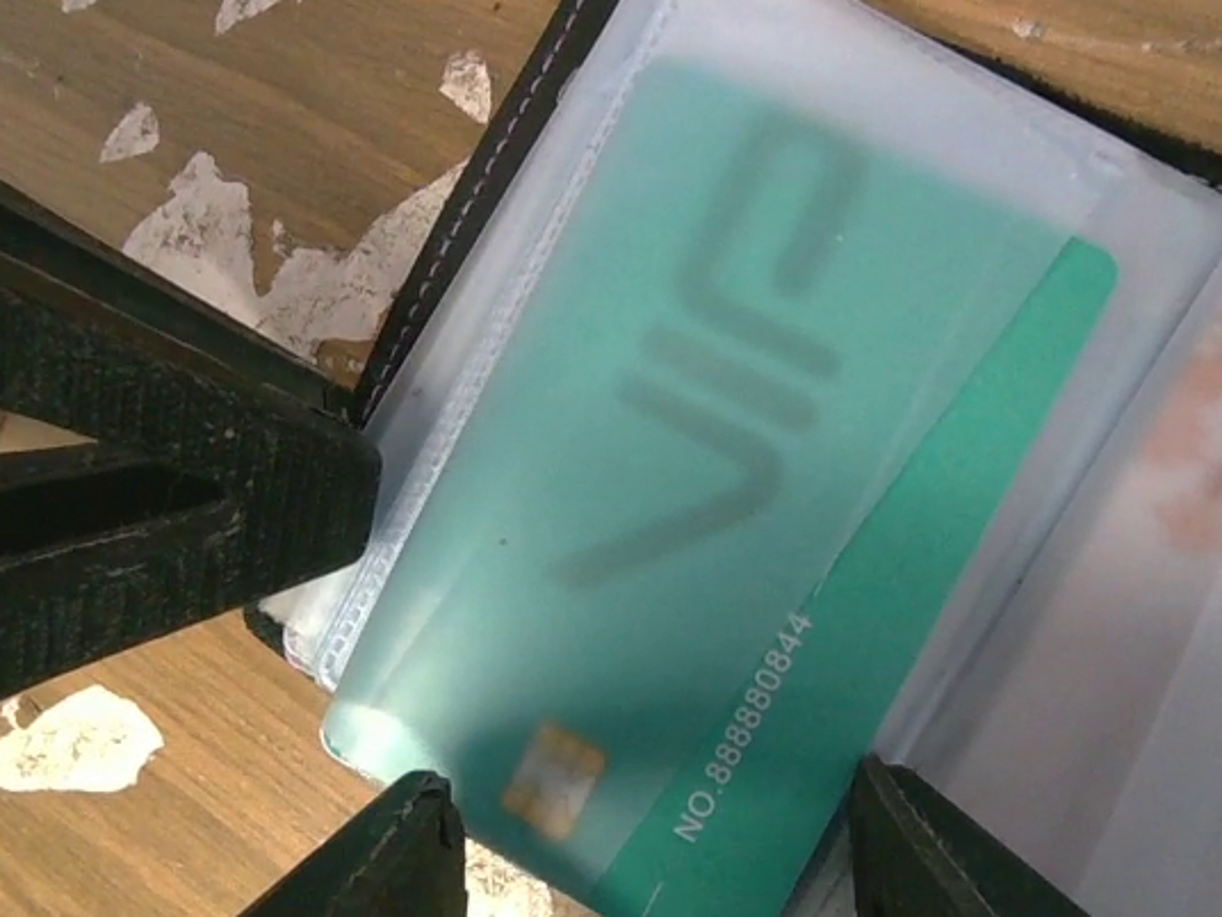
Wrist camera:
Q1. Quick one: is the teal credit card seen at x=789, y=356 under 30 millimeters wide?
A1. no

